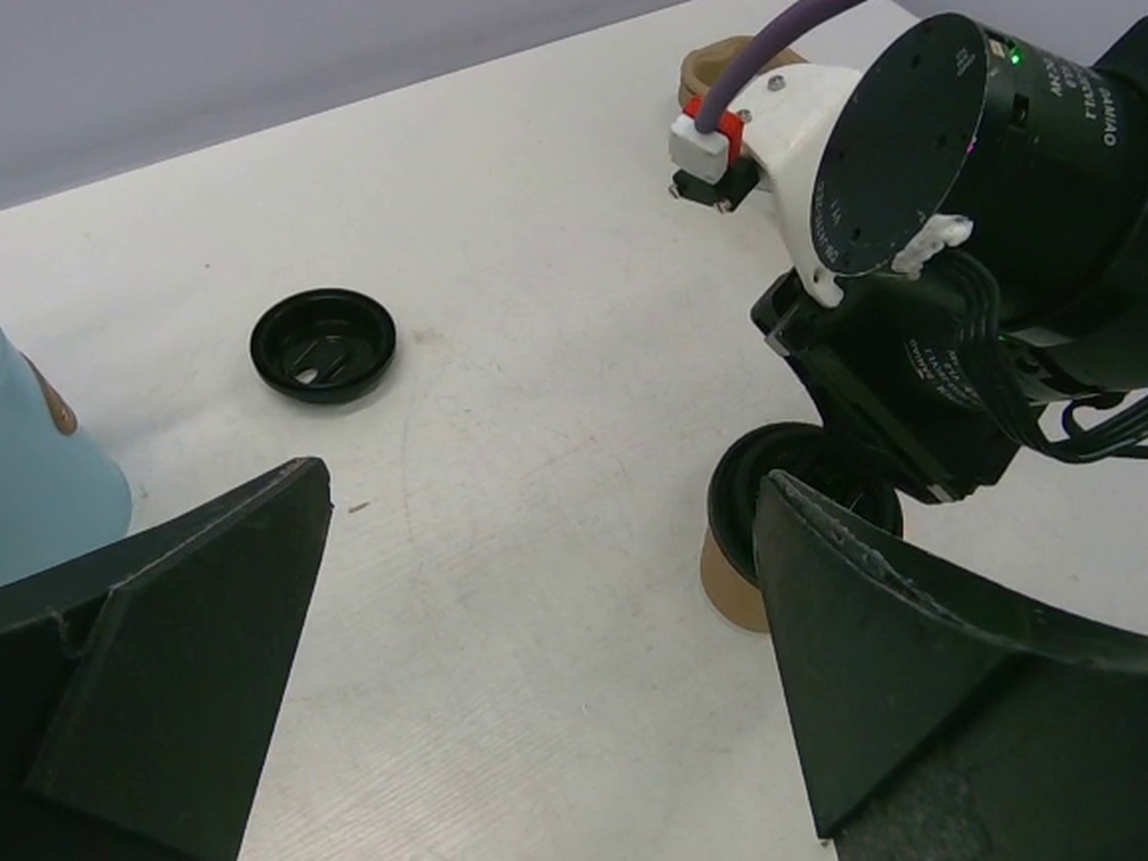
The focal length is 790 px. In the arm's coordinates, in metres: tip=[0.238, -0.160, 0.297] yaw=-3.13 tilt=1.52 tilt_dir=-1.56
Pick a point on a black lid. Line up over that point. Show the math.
Black lid: at (323, 344)
Spot straight below the gripper: (522, 773)
Error right in the image ≈ -0.142 m
Error up in the image ≈ 0.249 m
Image right, in the arm's axes = (cos(yaw), sin(yaw)) = (cos(-3.13), sin(-3.13)) = (-1.000, -0.012)
Image up, in the arm's axes = (-sin(yaw), cos(yaw)) = (0.012, -1.000)
Move = error right × image right + error up × image up = -0.142 × (-1.000, -0.012) + 0.249 × (0.012, -1.000) = (0.145, -0.247) m
Goal = tip + move = (0.238, -0.160) + (0.145, -0.247) = (0.383, -0.407) m
Distance to move = √(0.145² + (-0.247)²) = 0.286 m
Lined up before the move (within 0.02 m)? 0.286 ≥ 0.02, so no
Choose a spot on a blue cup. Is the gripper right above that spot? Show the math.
Blue cup: at (32, 498)
Spot straight below the gripper: (522, 773)
Error right in the image ≈ -0.235 m
Error up in the image ≈ 0.095 m
Image right, in the arm's axes = (cos(yaw), sin(yaw)) = (cos(-3.13), sin(-3.13)) = (-1.000, -0.012)
Image up, in the arm's axes = (-sin(yaw), cos(yaw)) = (0.012, -1.000)
Move = error right × image right + error up × image up = -0.235 × (-1.000, -0.012) + 0.095 × (0.012, -1.000) = (0.236, -0.092) m
Goal = tip + move = (0.238, -0.160) + (0.236, -0.092) = (0.474, -0.252) m
Distance to move = √(0.236² + (-0.092)²) = 0.253 m
Lined up (within 0.02 m)? 0.253 ≥ 0.02, so no
